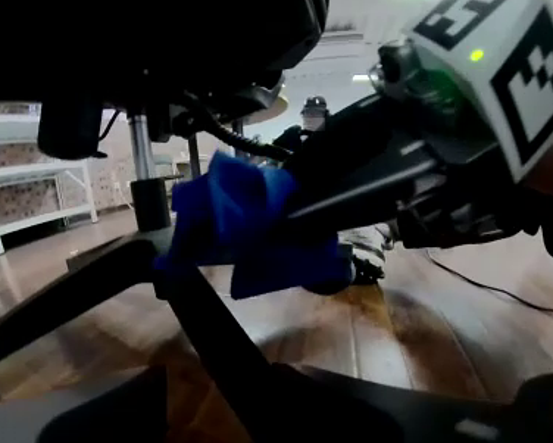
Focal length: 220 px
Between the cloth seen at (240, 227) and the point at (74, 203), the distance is 2.927 m.
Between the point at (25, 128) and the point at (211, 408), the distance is 2.573 m.
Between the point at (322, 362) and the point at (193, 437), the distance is 0.178 m.
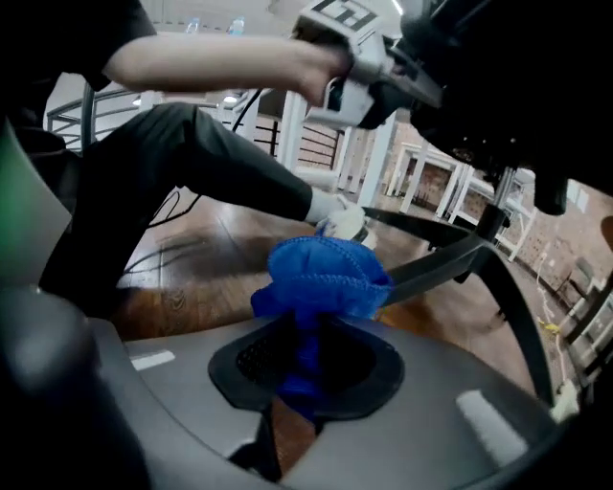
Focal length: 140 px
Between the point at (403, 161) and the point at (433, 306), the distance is 2.238 m.
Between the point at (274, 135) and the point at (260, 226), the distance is 1.999 m.
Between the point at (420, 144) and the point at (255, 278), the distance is 2.916 m.
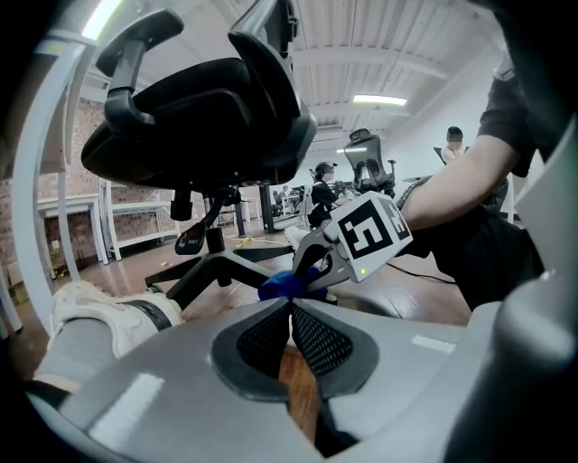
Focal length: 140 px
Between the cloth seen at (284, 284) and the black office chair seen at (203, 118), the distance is 0.285 m.
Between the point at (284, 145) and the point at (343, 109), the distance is 4.246 m.
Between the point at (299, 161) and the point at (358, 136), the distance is 1.768 m.
